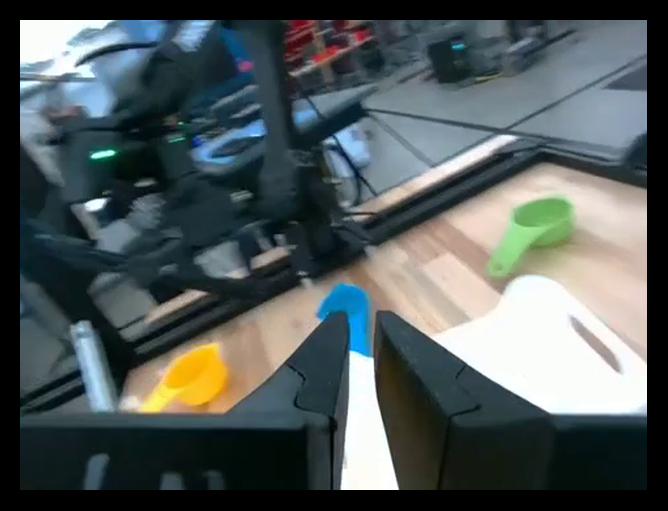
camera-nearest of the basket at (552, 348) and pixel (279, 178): The basket at (552, 348)
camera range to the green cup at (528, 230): 47.8 cm
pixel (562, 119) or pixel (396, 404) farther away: Pixel (562, 119)
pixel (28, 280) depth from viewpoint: 55.2 cm
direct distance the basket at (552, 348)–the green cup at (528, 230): 17.3 cm
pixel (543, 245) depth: 49.3 cm
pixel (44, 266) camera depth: 55.3 cm
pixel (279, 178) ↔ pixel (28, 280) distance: 36.8 cm
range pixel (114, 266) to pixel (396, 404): 58.5 cm
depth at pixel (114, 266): 57.5 cm
